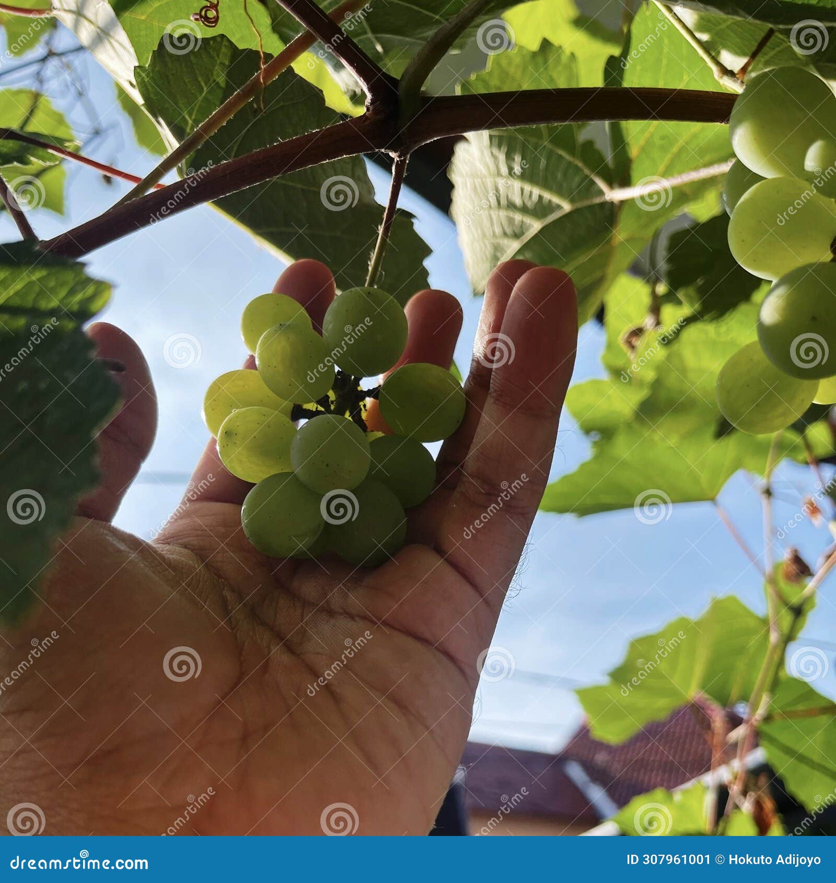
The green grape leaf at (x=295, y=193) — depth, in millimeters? 306
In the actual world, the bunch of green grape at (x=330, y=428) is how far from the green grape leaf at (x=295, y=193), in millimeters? 89
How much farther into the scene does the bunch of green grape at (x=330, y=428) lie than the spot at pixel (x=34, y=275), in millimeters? 33
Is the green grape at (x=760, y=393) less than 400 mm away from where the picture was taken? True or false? True.
